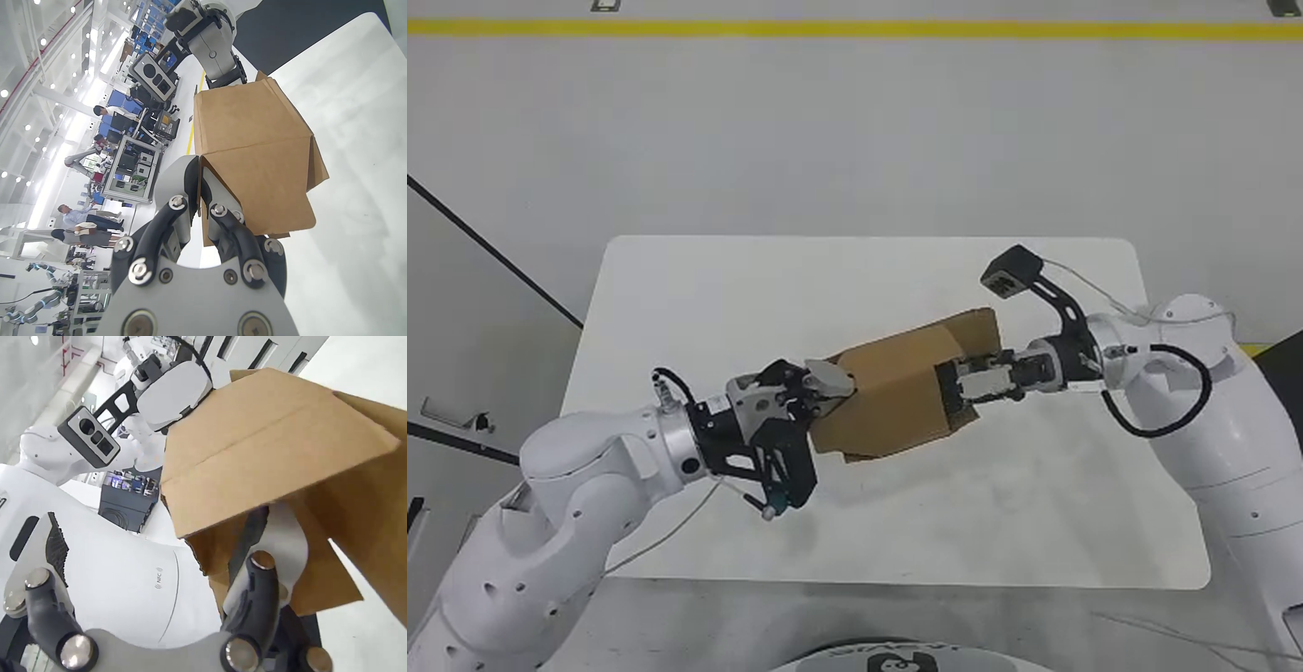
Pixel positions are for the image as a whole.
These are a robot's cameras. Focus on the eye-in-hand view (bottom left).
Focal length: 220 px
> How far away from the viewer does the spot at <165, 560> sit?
I'd say 42.1 cm.
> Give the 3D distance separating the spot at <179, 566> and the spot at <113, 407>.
They're about 30.5 cm apart.
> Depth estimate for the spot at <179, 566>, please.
Roughly 42.7 cm from the viewpoint.
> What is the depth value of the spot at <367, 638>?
Close to 30.3 cm.
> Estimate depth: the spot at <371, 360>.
It's roughly 40.6 cm from the lens.
